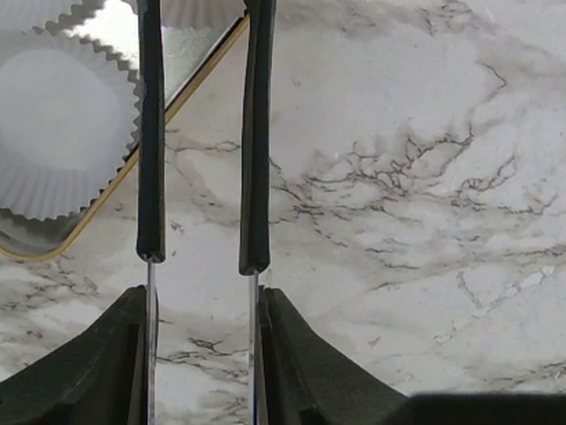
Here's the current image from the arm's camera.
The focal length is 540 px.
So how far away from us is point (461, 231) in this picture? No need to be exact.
Maybe 28 centimetres.
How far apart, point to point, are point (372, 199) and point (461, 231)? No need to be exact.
That's roughly 5 centimetres.
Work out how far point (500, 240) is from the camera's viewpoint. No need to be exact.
Looks like 28 centimetres.
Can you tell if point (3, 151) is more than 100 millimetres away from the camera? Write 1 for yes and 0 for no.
1
